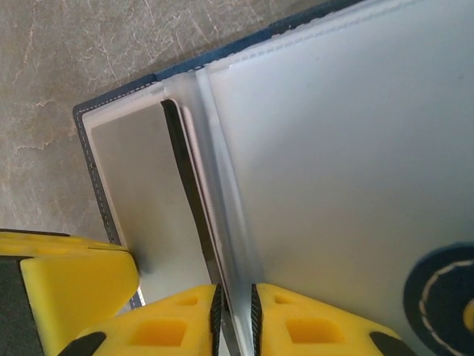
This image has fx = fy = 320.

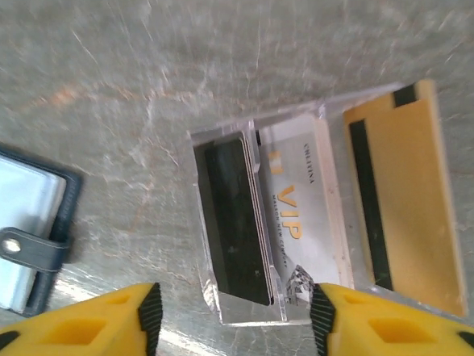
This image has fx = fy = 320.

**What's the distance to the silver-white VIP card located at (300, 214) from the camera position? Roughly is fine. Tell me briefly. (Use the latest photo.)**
It's 15 centimetres away.

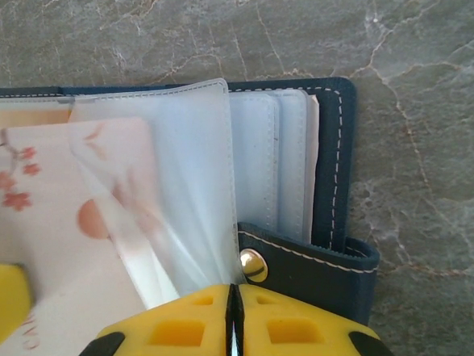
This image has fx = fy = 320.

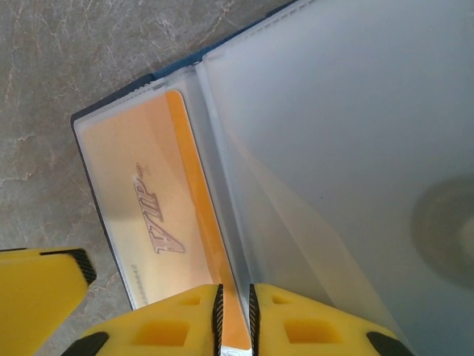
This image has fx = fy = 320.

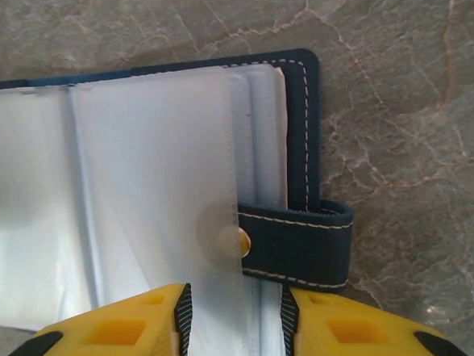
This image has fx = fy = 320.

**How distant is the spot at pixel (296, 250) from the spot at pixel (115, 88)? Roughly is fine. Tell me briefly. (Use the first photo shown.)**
Straight line: 9 centimetres.

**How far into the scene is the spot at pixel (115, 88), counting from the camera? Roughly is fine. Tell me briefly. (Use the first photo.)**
Roughly 12 centimetres from the viewpoint.

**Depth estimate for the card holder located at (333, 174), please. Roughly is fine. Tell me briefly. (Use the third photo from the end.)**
Estimated at 8 centimetres.

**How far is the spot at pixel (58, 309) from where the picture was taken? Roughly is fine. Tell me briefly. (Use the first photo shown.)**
That's 9 centimetres.

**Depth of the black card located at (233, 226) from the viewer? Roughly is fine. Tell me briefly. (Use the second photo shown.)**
About 17 centimetres from the camera.

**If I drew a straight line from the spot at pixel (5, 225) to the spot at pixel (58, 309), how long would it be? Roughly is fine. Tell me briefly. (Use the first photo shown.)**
Looks like 25 centimetres.

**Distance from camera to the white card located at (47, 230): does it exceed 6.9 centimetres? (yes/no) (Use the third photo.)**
yes

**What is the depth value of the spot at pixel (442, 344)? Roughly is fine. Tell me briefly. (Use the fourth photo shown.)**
Maybe 7 centimetres.

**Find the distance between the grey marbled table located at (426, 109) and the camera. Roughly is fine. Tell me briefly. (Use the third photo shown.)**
8 centimetres, roughly.

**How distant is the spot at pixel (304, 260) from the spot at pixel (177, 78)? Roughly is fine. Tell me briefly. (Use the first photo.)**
About 6 centimetres apart.

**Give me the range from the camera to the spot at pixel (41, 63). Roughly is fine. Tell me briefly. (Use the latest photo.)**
It's 12 centimetres away.

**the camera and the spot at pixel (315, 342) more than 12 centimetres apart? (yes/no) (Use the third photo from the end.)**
no

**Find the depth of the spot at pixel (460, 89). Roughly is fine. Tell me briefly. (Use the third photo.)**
About 7 centimetres.

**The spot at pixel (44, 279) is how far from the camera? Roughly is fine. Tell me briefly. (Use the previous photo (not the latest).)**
It's 9 centimetres away.

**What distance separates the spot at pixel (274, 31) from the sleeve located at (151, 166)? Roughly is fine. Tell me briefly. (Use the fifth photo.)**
Just about 5 centimetres.

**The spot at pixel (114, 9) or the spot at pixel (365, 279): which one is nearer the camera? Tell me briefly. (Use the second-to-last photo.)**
The nearer one is the spot at pixel (365, 279).

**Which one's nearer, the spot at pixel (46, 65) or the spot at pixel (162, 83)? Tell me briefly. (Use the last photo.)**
The spot at pixel (162, 83) is closer.

